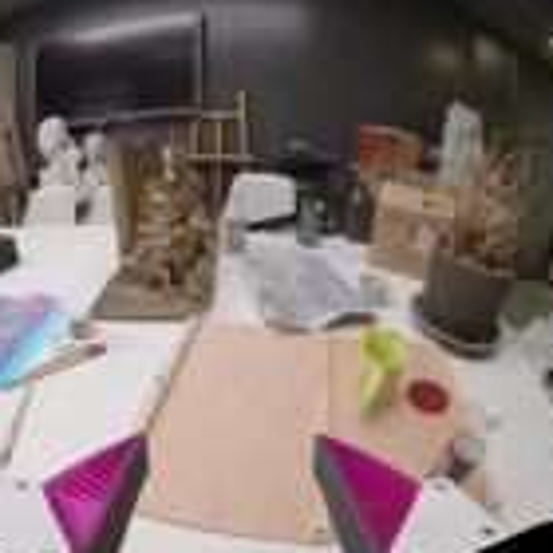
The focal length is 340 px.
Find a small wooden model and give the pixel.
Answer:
(167, 250)

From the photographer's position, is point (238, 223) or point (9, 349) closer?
point (9, 349)

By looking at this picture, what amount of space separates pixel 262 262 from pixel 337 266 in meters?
0.24

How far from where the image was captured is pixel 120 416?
478mm

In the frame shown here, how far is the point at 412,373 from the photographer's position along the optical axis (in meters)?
0.65

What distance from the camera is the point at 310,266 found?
1025 millimetres

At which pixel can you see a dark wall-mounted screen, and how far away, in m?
[116, 69], 2.123 m

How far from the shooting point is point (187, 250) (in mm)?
863

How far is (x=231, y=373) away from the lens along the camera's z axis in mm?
603

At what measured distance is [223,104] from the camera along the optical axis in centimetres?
239.1

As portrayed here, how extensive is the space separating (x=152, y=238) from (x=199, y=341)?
0.30 metres

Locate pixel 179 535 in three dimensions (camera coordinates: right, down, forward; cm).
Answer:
(-10.9, 31.1, 31.8)

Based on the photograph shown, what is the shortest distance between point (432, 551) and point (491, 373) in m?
0.76

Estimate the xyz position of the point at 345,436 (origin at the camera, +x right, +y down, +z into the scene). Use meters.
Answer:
(0.114, 0.245, 0.491)

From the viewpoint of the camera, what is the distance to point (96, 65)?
2.08 meters

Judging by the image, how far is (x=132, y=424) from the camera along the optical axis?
46.9cm

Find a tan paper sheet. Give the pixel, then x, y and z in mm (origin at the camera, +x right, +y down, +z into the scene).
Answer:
(238, 416), at (-56, 221, 512)

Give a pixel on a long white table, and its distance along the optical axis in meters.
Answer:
[219,551], 0.306 meters

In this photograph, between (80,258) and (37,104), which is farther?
(37,104)

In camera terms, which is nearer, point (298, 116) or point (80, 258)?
point (80, 258)

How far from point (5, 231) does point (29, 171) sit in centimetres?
154.1
